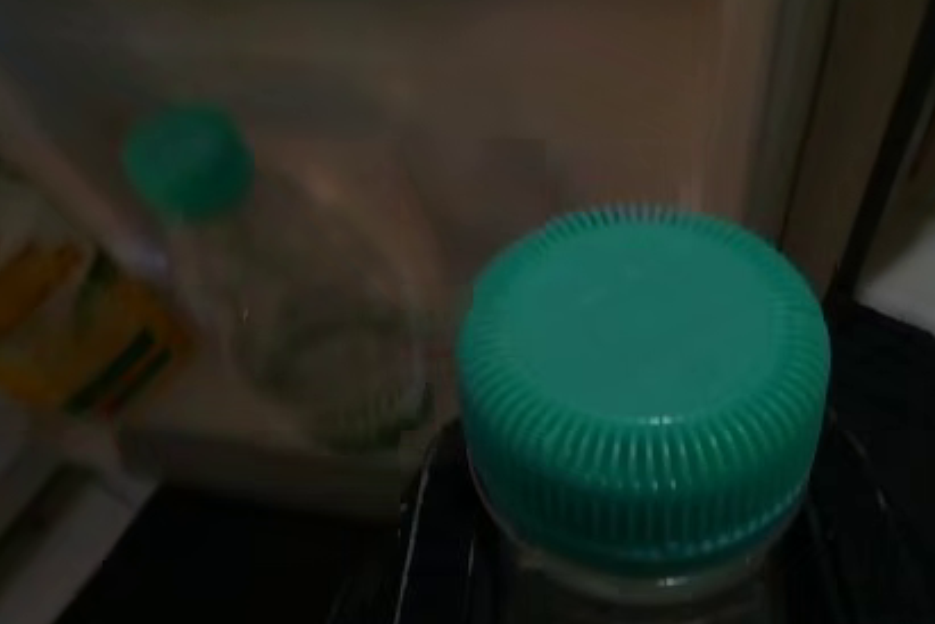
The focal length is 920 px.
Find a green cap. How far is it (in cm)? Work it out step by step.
Pixel: (644, 351)
Endpoints: (642, 208), (642, 575)
Size in the image = 575 - 208 = 367 px
Physical size ≈ 3.0 cm
Distance = focal length × physical size / size in the image = 920 × 3.0 / 367 = 7.5 cm
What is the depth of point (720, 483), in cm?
6.5
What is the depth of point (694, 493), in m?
0.06
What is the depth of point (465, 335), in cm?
7.4
